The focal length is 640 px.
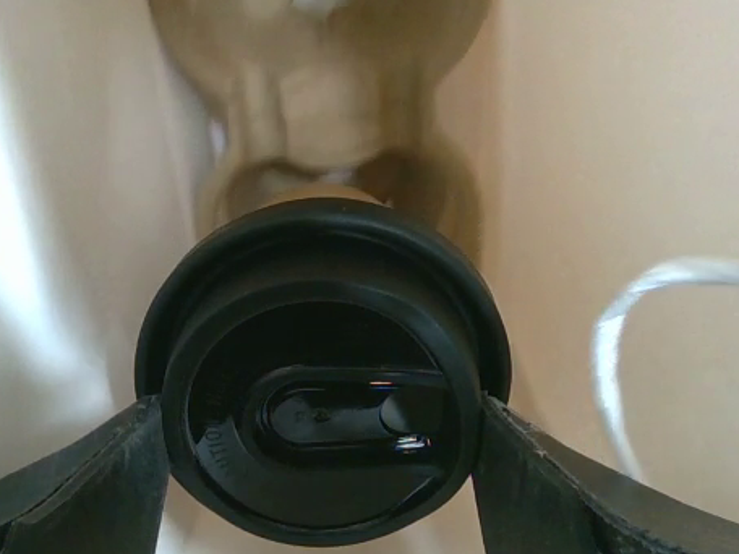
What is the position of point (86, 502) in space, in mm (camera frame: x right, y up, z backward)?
(-44, -35, -93)

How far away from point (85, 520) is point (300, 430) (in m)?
0.058

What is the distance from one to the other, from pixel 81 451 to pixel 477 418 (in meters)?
0.081

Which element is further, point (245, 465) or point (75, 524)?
point (245, 465)

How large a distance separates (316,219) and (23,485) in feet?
0.251

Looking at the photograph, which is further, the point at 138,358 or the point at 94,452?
the point at 138,358

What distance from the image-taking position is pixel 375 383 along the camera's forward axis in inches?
5.52

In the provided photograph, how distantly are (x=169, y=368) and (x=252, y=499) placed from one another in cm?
3.8

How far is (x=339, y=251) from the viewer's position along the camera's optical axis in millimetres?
137

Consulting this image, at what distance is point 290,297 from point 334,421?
1.31 inches

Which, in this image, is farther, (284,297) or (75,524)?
(284,297)

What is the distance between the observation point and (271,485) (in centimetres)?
14.4

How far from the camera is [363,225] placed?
13.9cm

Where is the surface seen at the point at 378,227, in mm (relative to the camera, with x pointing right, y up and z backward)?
(2, 10, -139)

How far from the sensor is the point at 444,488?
14.7 centimetres

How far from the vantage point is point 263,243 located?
139 millimetres

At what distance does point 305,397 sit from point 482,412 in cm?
3.9

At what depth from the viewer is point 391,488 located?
14.6 cm

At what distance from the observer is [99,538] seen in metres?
0.099

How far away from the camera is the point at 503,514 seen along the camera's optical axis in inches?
4.84

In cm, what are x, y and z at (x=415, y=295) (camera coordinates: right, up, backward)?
(0.9, -0.4, -13.4)
